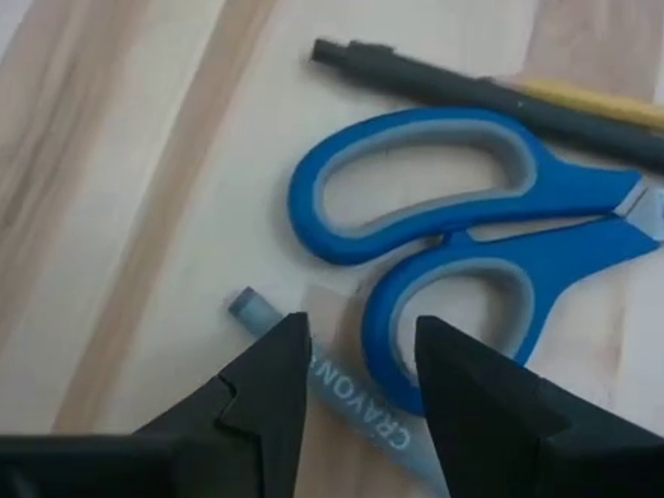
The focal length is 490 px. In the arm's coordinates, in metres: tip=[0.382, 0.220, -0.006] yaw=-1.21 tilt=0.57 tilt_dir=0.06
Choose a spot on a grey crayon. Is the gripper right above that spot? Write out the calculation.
Grey crayon: pixel (350, 398)
Spot straight below the gripper: (362, 333)
Gap right in the image ~ -0.003 m
Gap up in the image ~ -0.014 m
Image right, in the arm's axes = (cos(yaw), sin(yaw)) = (cos(-1.21), sin(-1.21)) = (0.353, -0.936)
Image up, in the arm's axes = (-sin(yaw), cos(yaw)) = (0.936, 0.353)
Move = gap right * image right + gap up * image up = -0.003 * (0.353, -0.936) + (-0.014) * (0.936, 0.353) = (-0.014, -0.002) m
Target = tip + move = (0.382, 0.220) + (-0.014, -0.002) = (0.368, 0.218) m
Length of the move = sqrt((-0.014)**2 + (-0.002)**2) = 0.014 m
Lined up (within 0.02 m)? 0.014 < 0.02, so yes
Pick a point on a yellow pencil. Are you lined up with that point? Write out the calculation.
Yellow pencil: pixel (648, 114)
Spot straight below the gripper: (362, 333)
Gap right in the image ~ 0.091 m
Gap up in the image ~ 0.065 m
Image right, in the arm's axes = (cos(yaw), sin(yaw)) = (cos(-1.21), sin(-1.21)) = (0.353, -0.936)
Image up, in the arm's axes = (-sin(yaw), cos(yaw)) = (0.936, 0.353)
Move = gap right * image right + gap up * image up = 0.091 * (0.353, -0.936) + 0.065 * (0.936, 0.353) = (0.093, -0.062) m
Target = tip + move = (0.382, 0.220) + (0.093, -0.062) = (0.475, 0.158) m
Length of the move = sqrt(0.093**2 + (-0.062)**2) = 0.112 m
Lined up (within 0.02 m)? 0.112 >= 0.02, so no
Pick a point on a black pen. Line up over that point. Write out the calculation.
Black pen: pixel (511, 103)
Spot straight below the gripper: (362, 333)
Gap right in the image ~ 0.044 m
Gap up in the image ~ 0.061 m
Image right, in the arm's axes = (cos(yaw), sin(yaw)) = (cos(-1.21), sin(-1.21)) = (0.353, -0.936)
Image up, in the arm's axes = (-sin(yaw), cos(yaw)) = (0.936, 0.353)
Move = gap right * image right + gap up * image up = 0.044 * (0.353, -0.936) + 0.061 * (0.936, 0.353) = (0.073, -0.020) m
Target = tip + move = (0.382, 0.220) + (0.073, -0.020) = (0.455, 0.200) m
Length of the move = sqrt(0.073**2 + (-0.020)**2) = 0.076 m
Lined up already (within 0.02 m)? 0.076 >= 0.02, so no
